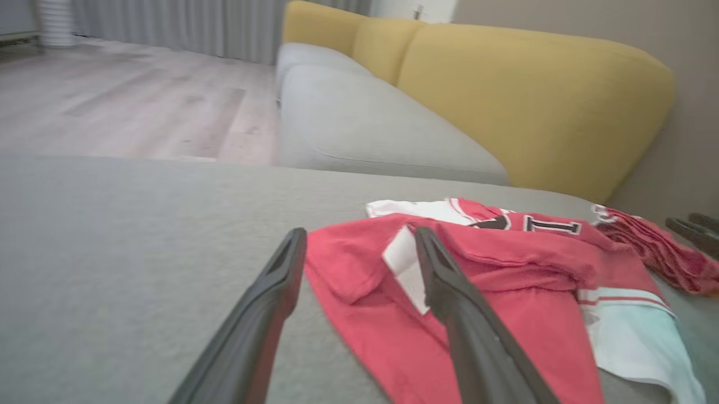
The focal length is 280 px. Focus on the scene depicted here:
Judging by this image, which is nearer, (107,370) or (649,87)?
(107,370)

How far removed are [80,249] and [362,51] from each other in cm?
241.5

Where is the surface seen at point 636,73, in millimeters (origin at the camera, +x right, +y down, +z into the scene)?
(605, -308, 566)

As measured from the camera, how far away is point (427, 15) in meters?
1.900

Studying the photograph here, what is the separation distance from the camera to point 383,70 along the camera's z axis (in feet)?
5.580

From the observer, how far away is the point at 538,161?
70.8 cm

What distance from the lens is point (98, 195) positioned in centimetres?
25.4

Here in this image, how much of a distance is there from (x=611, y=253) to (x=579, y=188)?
1.778 feet

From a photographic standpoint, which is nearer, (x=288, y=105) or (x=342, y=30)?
(x=288, y=105)

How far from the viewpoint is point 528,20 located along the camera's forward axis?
1092mm

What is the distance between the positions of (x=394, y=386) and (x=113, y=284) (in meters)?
0.197

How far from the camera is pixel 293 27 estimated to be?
92.54 inches

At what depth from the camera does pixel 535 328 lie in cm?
19.1

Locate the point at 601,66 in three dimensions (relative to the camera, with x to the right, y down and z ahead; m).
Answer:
(0.538, -0.328, 0.582)

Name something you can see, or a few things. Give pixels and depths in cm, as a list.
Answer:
- grey cushion (140, 253): 20.6 cm
- wooden floor (112, 101): 139.2 cm

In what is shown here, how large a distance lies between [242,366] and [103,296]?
18.4 cm

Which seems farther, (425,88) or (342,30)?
(342,30)

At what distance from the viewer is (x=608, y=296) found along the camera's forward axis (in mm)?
261
